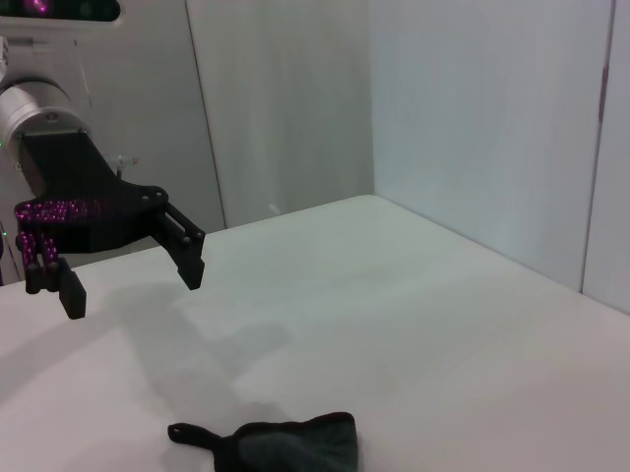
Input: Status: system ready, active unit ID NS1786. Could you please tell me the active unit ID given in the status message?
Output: The active unit ID is NS1786.
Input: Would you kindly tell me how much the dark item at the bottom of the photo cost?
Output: I'm sorry, but I can't tell its price from the photo.
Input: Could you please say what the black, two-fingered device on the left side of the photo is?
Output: It is a robot gripper mounted at the end of an arm.
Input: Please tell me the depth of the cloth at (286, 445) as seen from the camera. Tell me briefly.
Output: About 41.1 centimetres.
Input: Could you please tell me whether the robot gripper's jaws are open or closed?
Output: The gripper's jaws are open, with a gap between them.
